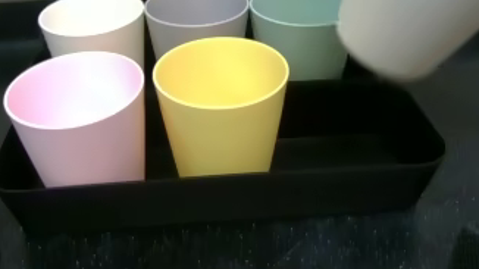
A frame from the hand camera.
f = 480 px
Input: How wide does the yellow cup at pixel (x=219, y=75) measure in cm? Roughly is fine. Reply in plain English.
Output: A grasp on the yellow cup at pixel (x=219, y=75) requires a jaw opening of about 7 centimeters.
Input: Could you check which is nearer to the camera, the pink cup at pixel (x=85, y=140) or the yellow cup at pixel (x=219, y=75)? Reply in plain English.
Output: Comparing the pink cup at pixel (x=85, y=140) and the yellow cup at pixel (x=219, y=75), the smaller distance from the camera belongs to the pink cup.
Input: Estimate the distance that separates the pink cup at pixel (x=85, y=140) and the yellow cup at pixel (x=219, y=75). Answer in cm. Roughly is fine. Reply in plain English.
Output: distance from the pink cup at pixel (x=85, y=140) to the yellow cup at pixel (x=219, y=75) is roughly 11 centimeters
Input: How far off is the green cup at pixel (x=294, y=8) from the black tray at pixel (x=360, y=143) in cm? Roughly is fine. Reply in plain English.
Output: In the real scene, the black tray at pixel (x=360, y=143) and the green cup at pixel (x=294, y=8) are separated by 13 centimeters, point to point.
